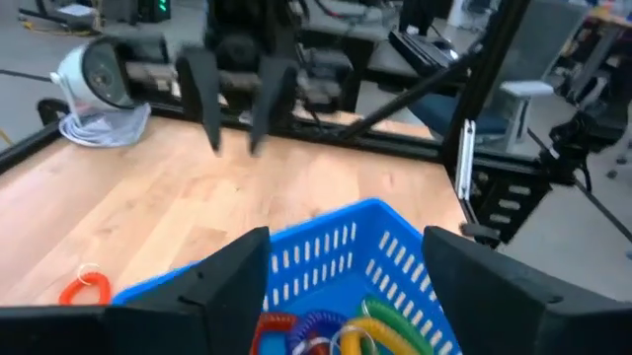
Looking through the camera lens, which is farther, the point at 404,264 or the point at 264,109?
the point at 404,264

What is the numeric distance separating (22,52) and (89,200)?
356.3 centimetres

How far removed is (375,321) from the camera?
0.316 meters

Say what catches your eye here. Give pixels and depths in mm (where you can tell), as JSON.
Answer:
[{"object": "rings", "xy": [351, 334]}, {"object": "lone ring", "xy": [85, 290]}, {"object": "tray wall", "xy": [336, 244], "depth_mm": 353}]

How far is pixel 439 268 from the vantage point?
0.095 m

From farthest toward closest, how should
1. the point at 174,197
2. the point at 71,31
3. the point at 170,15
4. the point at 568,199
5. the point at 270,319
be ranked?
the point at 170,15 → the point at 71,31 → the point at 568,199 → the point at 174,197 → the point at 270,319

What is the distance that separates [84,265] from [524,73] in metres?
1.812

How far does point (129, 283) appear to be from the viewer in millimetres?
357

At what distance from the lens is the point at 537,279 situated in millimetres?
68

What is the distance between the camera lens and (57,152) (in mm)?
520

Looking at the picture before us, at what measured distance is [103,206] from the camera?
0.443m

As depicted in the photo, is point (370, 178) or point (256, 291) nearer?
point (256, 291)

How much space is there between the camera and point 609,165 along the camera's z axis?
266.4cm

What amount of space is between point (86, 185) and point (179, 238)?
0.182 meters

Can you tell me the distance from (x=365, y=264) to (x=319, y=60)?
0.792 ft

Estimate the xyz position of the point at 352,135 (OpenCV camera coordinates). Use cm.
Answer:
(6.9, -9.3, 65.7)

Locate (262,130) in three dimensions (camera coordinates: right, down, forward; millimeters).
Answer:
(-40, -35, 225)

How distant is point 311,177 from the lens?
569mm
